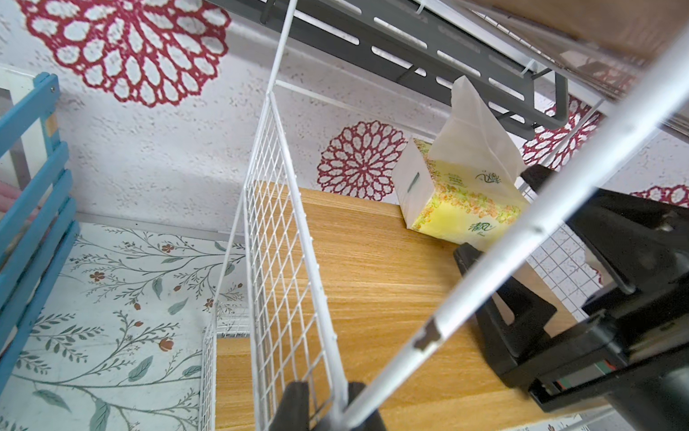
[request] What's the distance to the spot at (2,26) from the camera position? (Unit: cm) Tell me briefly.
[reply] 29.9 centimeters, roughly.
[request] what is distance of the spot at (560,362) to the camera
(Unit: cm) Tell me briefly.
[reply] Around 17.1 centimeters.
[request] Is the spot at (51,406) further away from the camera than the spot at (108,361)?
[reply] Nope
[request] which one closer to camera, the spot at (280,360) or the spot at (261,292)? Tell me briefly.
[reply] The spot at (280,360).
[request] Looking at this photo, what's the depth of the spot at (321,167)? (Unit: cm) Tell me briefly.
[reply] 51.0 centimeters.
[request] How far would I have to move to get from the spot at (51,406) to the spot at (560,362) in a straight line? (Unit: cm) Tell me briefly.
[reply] Just about 42.4 centimeters.
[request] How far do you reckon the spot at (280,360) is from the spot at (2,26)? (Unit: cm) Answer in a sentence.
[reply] It comes to 43.0 centimeters.
